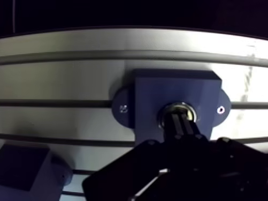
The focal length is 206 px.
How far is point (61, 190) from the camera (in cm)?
24.6
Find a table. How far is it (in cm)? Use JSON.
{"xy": [50, 75], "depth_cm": 18.6}
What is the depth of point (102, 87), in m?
0.194
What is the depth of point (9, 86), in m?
0.191
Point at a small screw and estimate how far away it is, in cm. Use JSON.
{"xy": [124, 108], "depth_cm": 19.3}
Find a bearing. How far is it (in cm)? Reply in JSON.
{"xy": [177, 108], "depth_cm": 17.3}
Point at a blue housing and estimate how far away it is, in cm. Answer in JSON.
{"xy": [176, 85], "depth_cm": 16.7}
